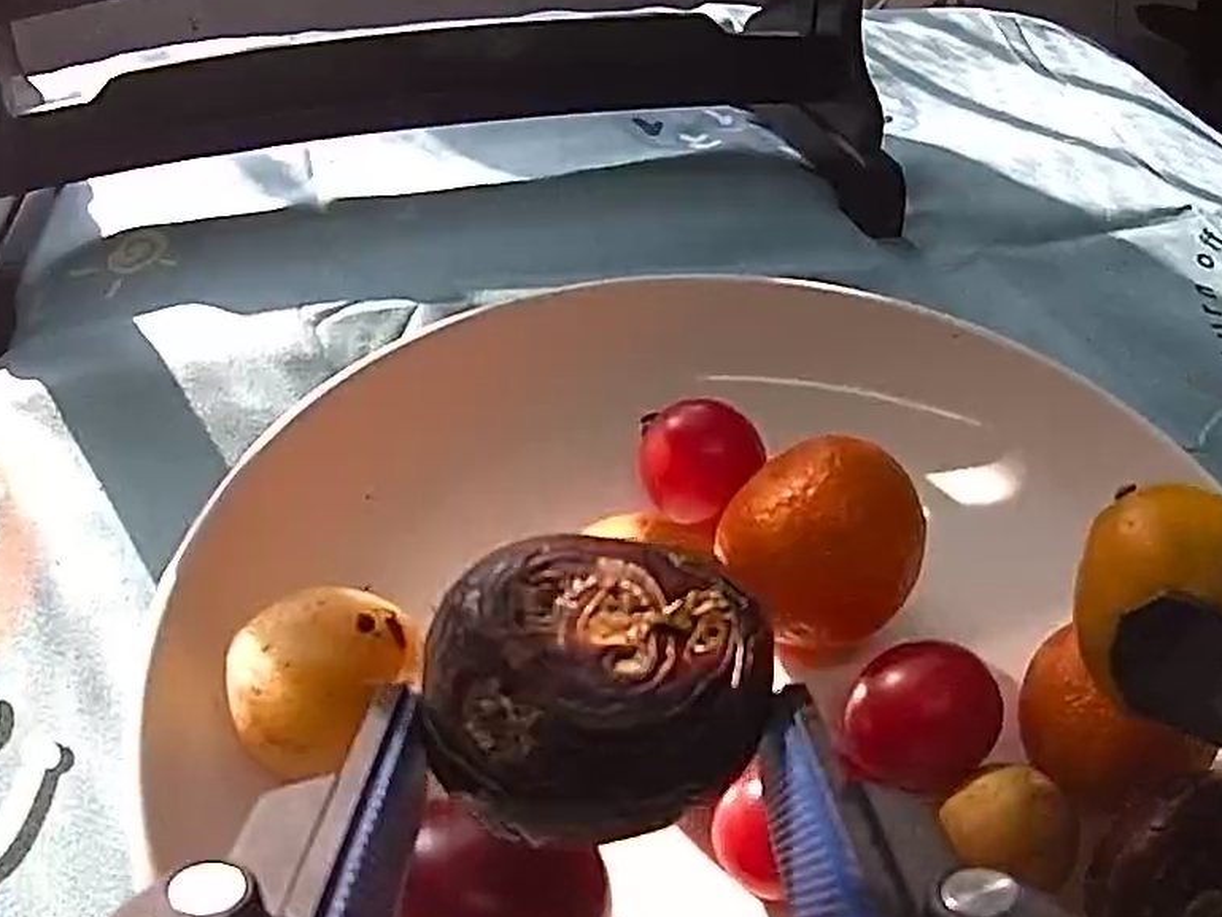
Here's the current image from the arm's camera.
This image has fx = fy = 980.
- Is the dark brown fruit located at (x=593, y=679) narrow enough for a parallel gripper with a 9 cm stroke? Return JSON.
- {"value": true}
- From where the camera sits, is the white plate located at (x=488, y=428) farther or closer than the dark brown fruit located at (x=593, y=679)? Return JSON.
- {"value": "farther"}
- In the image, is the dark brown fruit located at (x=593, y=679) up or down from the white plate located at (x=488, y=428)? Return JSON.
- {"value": "down"}
